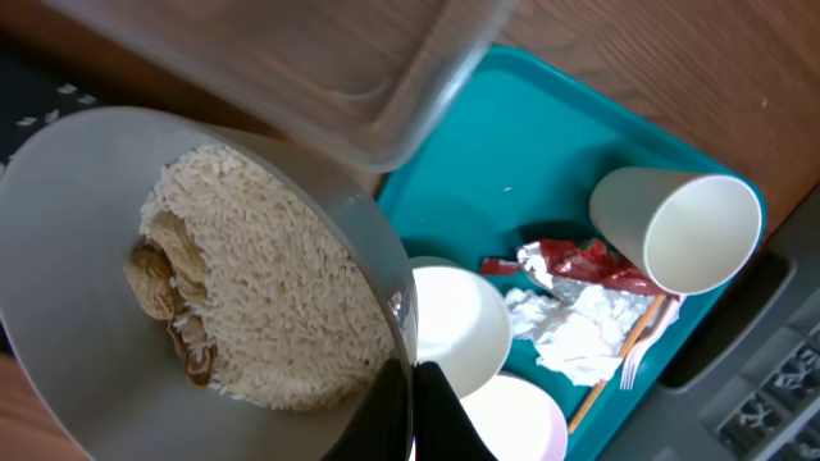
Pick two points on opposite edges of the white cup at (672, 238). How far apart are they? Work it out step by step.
Real size ≈ 7.4 cm
Opposite edges: (668, 291), (679, 172)
Size in pixels = √((679 − 668)² + (291 − 172)²) = 120 px
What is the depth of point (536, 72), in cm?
27.7
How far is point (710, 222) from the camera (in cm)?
27.4
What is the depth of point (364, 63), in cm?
27.2
